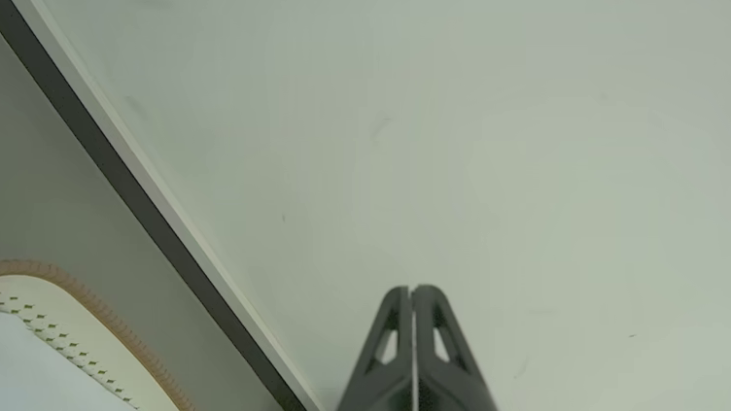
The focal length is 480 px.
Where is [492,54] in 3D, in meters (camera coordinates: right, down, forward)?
(0.133, -0.157, 0.506)

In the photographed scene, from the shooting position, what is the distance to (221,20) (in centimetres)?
54.0

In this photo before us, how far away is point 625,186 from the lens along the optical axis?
1.782ft

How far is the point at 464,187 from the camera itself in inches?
22.80

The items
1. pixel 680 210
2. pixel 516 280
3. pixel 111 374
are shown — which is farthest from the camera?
pixel 516 280

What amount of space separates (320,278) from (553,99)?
387 millimetres

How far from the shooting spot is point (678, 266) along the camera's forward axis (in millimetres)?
576

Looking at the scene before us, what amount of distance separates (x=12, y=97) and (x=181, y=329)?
351 mm

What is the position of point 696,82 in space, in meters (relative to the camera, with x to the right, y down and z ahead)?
(0.345, -0.130, 0.481)

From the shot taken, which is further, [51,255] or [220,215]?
[220,215]

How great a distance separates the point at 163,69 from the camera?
57.8cm

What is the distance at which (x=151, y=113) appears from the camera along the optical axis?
60.7cm

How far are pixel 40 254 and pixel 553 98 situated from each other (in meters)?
0.587

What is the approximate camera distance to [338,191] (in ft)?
2.012

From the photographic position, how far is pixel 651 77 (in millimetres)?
487

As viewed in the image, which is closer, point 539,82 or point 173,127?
point 539,82

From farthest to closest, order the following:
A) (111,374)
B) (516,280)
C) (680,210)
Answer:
(516,280)
(680,210)
(111,374)

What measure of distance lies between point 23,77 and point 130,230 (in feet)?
0.704

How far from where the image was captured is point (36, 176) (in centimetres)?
56.9

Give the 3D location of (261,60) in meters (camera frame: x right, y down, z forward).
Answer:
(-0.114, -0.158, 0.553)

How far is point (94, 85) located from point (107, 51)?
0.150 feet

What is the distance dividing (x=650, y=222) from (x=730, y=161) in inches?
4.20

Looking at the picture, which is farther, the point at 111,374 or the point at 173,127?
the point at 173,127
